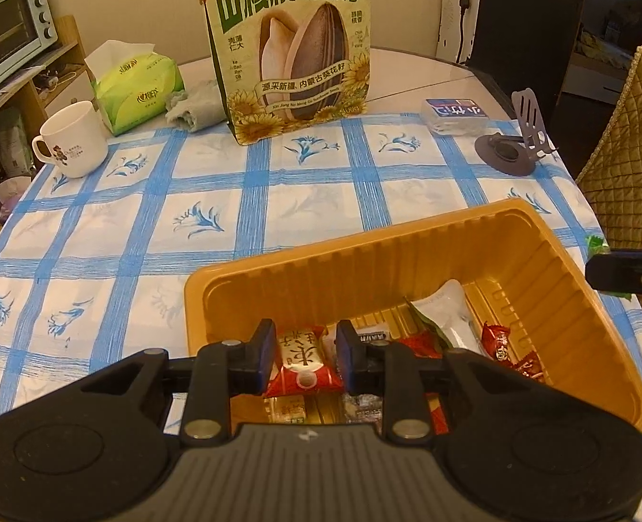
* **closer one (the small box at (455, 113), the big sunflower-seed bag at (288, 35)):** big sunflower-seed bag
* **the orange plastic tray at (365, 244) depth from viewpoint (m):** 0.24
* **the green tissue pack at (136, 92) rearward offset from the white mug at (72, 139) (m):** 0.08
* **nearest pick (the phone stand at (517, 144), pixel (415, 312)):** pixel (415, 312)
